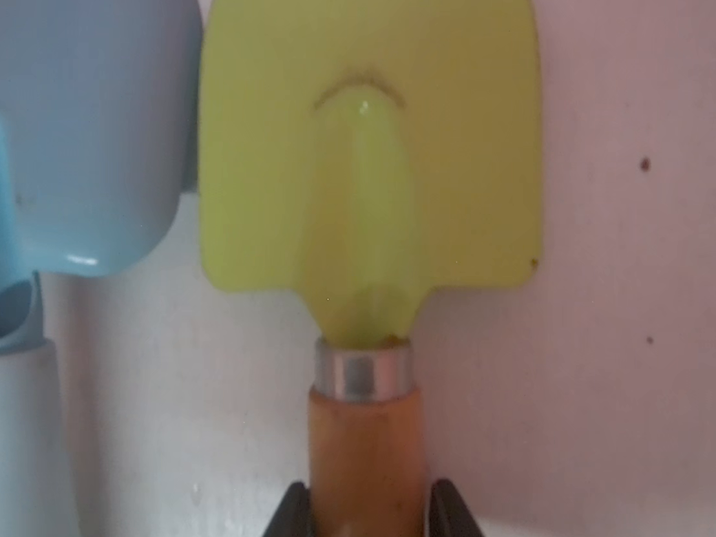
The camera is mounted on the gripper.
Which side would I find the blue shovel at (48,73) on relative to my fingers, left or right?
Should be left.

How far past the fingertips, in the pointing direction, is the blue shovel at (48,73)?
1.2in more.

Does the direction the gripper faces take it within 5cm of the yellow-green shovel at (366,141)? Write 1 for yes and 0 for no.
0

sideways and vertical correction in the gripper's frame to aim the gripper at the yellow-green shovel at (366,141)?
It's 0.1in left and 2.8in up.

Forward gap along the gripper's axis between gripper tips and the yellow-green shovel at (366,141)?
Roughly 0.6in.

